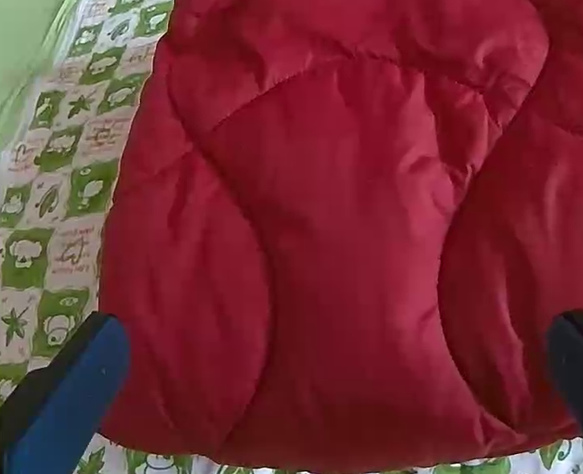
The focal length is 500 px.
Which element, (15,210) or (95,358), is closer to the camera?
(95,358)

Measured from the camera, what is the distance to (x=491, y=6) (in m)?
0.207

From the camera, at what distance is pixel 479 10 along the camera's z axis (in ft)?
0.675

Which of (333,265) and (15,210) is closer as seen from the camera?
(333,265)

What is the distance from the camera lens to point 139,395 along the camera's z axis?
0.632 feet

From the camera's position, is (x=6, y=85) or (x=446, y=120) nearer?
(x=446, y=120)

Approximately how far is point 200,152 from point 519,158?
0.137 metres

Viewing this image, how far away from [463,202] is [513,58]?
7.5cm

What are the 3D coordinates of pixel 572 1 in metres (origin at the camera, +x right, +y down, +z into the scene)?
(0.136, -0.112, 0.191)

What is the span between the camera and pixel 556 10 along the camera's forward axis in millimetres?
194

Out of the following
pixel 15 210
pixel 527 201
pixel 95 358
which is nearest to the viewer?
pixel 95 358

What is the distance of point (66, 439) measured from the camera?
8.3 centimetres

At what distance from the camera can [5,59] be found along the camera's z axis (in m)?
0.447

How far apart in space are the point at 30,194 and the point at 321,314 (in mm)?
273

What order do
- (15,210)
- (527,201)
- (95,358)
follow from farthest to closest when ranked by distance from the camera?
1. (15,210)
2. (527,201)
3. (95,358)

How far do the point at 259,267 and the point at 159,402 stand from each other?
0.070 m

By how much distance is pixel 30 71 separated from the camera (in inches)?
16.63

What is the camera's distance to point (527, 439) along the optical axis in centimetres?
16.0

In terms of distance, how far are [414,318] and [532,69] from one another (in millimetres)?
118

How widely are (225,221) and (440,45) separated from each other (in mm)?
122

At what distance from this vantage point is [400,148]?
0.185 metres

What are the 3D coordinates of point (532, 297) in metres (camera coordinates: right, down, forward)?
(0.079, 0.022, 0.150)

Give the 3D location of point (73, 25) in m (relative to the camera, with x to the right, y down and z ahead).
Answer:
(-0.234, -0.211, 0.446)
